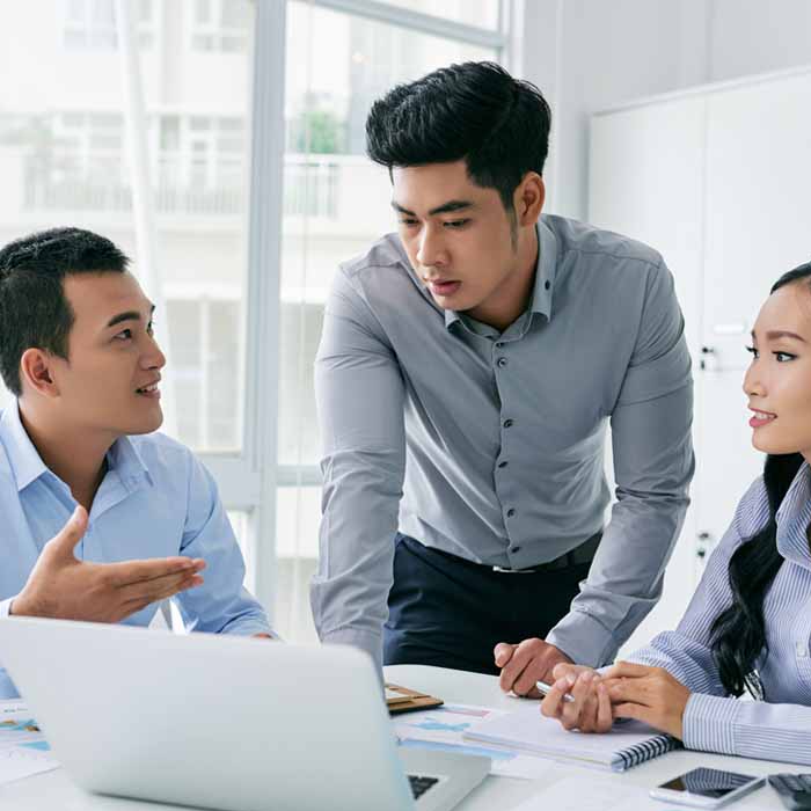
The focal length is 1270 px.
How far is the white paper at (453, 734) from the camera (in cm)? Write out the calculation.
Opposite edges: (404, 714), (552, 770)
Actual size ≈ 18.4 cm
Apparent size = √((552 − 404)² + (770 − 714)²) = 158 px
Depth = focal length × actual size / apparent size = 1270 × 18.4 / 158 = 147.9 cm
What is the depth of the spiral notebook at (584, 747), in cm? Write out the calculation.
Opposite edges: (482, 719), (664, 754)
Actual size ≈ 20.8 cm
Apparent size = √((664 − 482)² + (754 − 719)²) = 185 px
Depth = focal length × actual size / apparent size = 1270 × 20.8 / 185 = 142.8 cm
